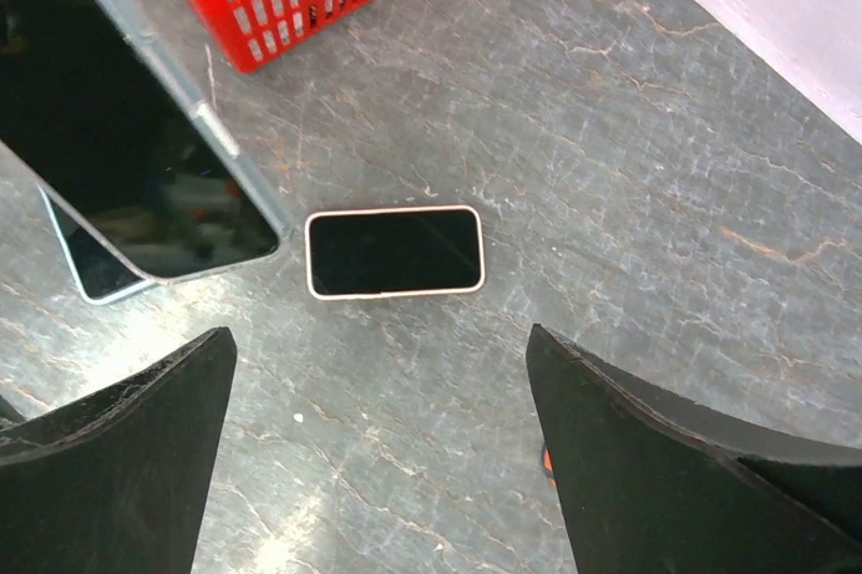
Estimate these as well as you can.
- Advance the TCP 0.2 m along its approach direction: would it remain short of the red basket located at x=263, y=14?
= Yep
- From the wrist camera, does the red basket show up left or right of the gripper?
= left
